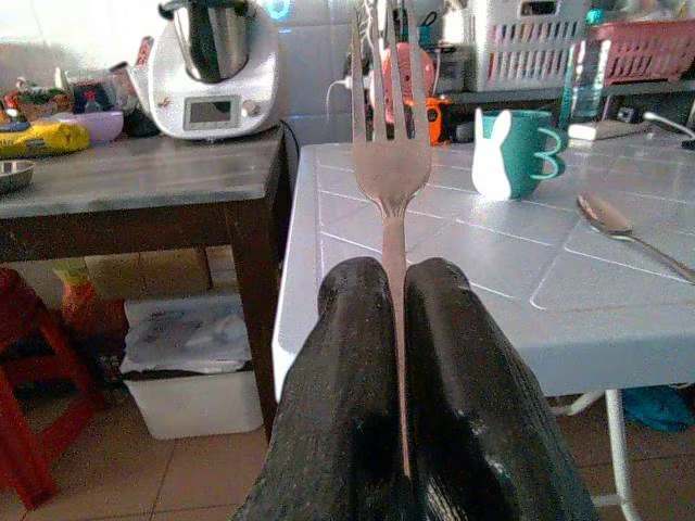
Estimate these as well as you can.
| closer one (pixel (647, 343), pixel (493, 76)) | Pixel (647, 343) |
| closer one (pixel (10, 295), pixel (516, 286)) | Pixel (516, 286) |
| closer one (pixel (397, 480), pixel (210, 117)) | Pixel (397, 480) |
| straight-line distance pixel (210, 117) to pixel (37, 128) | 351 mm |
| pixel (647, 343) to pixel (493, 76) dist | 780 mm |
